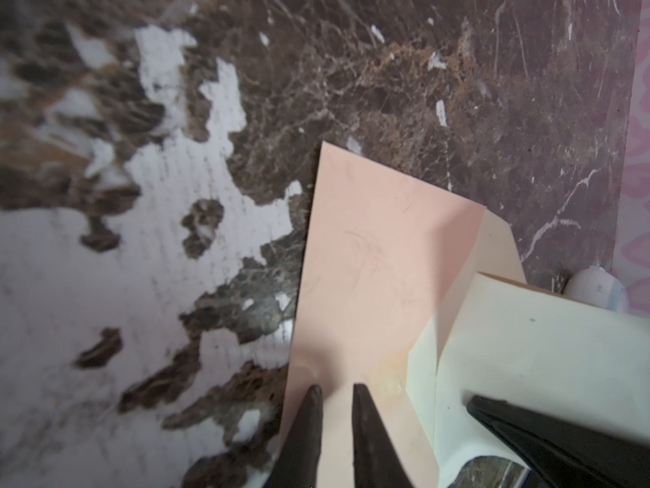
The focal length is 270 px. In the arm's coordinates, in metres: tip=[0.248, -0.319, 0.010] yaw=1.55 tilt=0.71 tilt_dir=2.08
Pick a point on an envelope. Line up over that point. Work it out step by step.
Envelope: at (369, 261)
Spot straight below the gripper: (323, 392)
Offset right in the image ≈ 0.022 m
Offset up in the image ≈ 0.042 m
Image right, in the arm's axes = (cos(yaw), sin(yaw)) = (cos(1.55), sin(1.55)) = (0.021, 1.000)
Image up, in the arm's axes = (-sin(yaw), cos(yaw)) = (-1.000, 0.021)
Move = offset right × image right + offset up × image up = 0.022 × (0.021, 1.000) + 0.042 × (-1.000, 0.021) = (-0.042, 0.023) m
New position = tip + move = (0.248, -0.319) + (-0.042, 0.023) = (0.206, -0.296) m
Distance to move = √((-0.042)² + 0.023²) = 0.048 m
Lined up to begin with (within 0.02 m)? 0.048 ≥ 0.02, so no
